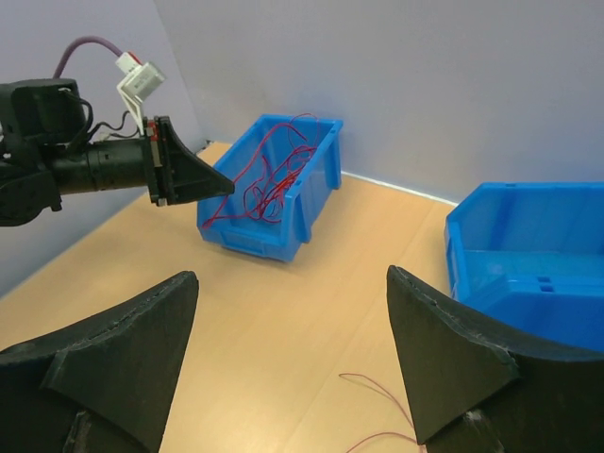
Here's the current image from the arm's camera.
TCP advance needed to reach the small blue bin at pixel (x=277, y=241) (mm):
232
the small blue bin at pixel (x=277, y=241) offset left or right of the fingertips (mm):
left 29
